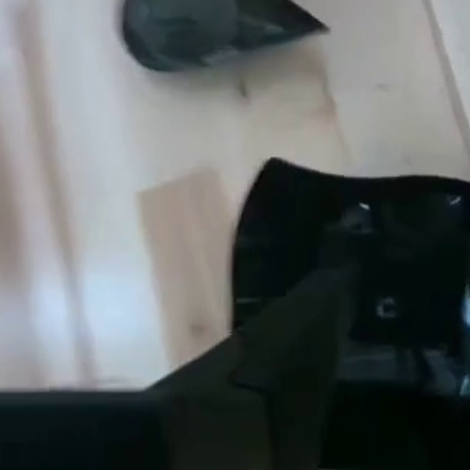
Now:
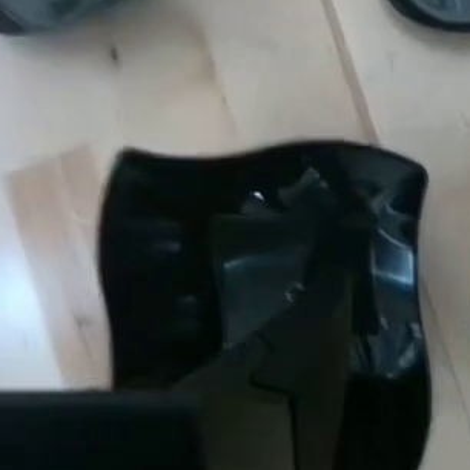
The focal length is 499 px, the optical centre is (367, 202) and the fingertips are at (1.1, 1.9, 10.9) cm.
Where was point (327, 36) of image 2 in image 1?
[440, 82]
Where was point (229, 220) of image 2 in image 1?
[342, 233]
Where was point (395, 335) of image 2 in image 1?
out of view
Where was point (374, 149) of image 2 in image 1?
out of view
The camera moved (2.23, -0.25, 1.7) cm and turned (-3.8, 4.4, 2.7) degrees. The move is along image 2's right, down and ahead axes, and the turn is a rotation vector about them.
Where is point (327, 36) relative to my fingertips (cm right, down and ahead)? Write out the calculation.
Match in image 1: (440, 82)
Lens distortion: small
Corrected for the turn = (440, 82) rotated by (3.8, -4.4, -2.7) degrees = (396, 45)
Disparity in x = 396 − 327 = 69 px
Pixels from centre = 396 − 367 = 29 px
Depth = (focal length × move right − pixels from centre × move ahead) ÷ disparity = (499 × 2.23 − 29 × 1.7) ÷ 69 = (1112.77 − 49.3) ÷ 69 = 1063.47 ÷ 69 = 15.4 cm
Right of the camera = (x − centre x) × depth ÷ focal length = (327 − 367) × 15.4 ÷ 499 = -1.2 cm
Down from the camera = (y − centre y) × depth ÷ focal length = (36 − 202) × 15.4 ÷ 499 = -5.1 cm
Offset = (right, down, depth) − fingertips = (-1.2, -5.1, 15.4) − (1.1, 1.9, 10.9) = (-2.3, -7.0, 4.5) cm
If I closed now, would that point be between the fingertips? no
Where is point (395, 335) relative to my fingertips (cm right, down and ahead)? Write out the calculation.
Match in image 1: out of view, so can't triangulate
Depth ≈ 14.5 cm
Right of the camera = (x − centre x) × depth ÷ focal length = (395 − 367) × 14.5 ÷ 499 = 0.8 cm
Down from the camera = (y − centre y) × depth ÷ focal length = (335 − 202) × 14.5 ÷ 499 = 3.9 cm
Offset = (right, down, depth) − fingertips = (0.8, 3.9, 14.5) − (1.1, 1.9, 10.9) = (-0.3, 2.0, 3.6) cm
If I closed now, would that point be between the fingertips? no
